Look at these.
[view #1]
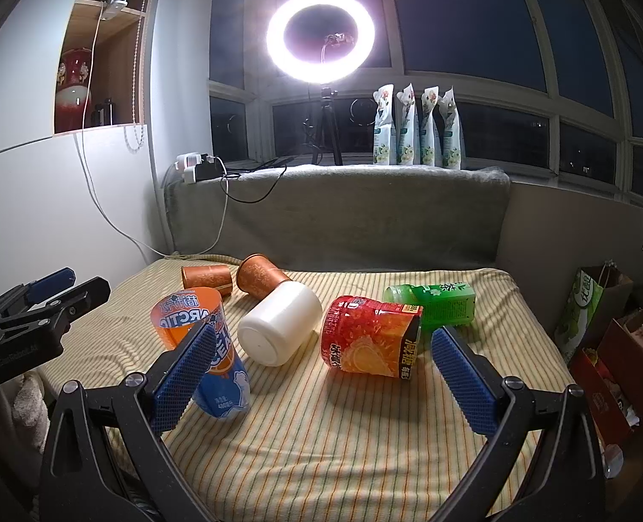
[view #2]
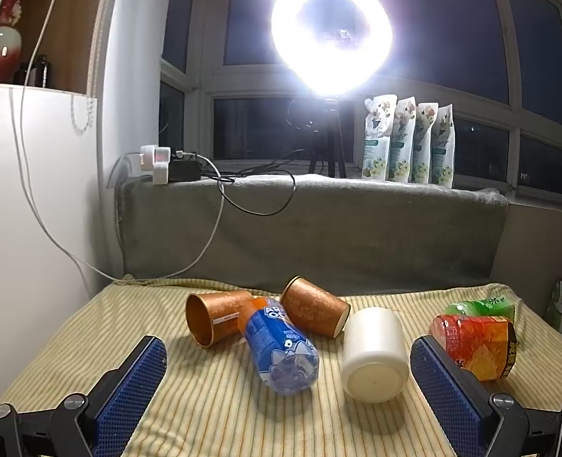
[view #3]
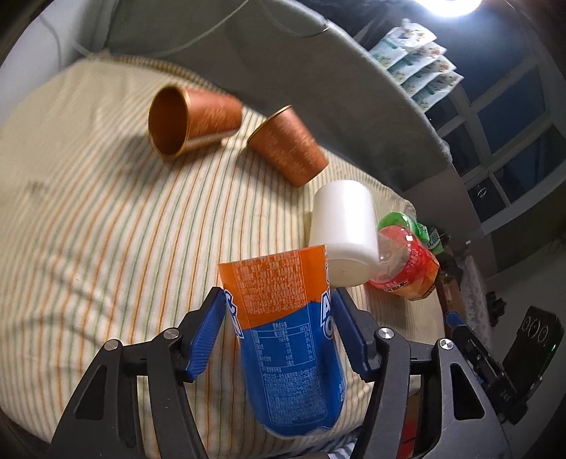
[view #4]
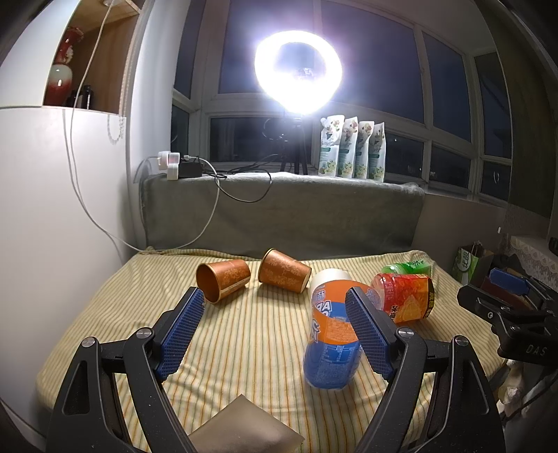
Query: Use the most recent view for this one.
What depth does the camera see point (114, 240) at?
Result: 45.4 centimeters
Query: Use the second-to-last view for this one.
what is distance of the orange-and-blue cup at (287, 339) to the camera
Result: 9.3 centimeters
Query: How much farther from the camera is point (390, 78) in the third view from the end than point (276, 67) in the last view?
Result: 70.0 centimeters
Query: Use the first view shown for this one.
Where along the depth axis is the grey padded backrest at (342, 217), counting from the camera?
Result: 53.3 centimeters
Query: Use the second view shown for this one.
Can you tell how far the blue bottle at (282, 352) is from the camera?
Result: 27.2 centimeters
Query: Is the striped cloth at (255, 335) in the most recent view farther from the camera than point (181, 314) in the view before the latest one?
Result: yes
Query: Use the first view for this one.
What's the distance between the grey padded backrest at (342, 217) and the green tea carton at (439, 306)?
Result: 29.4 centimeters
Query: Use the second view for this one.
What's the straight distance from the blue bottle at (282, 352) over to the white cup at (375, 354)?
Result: 8.9 centimeters
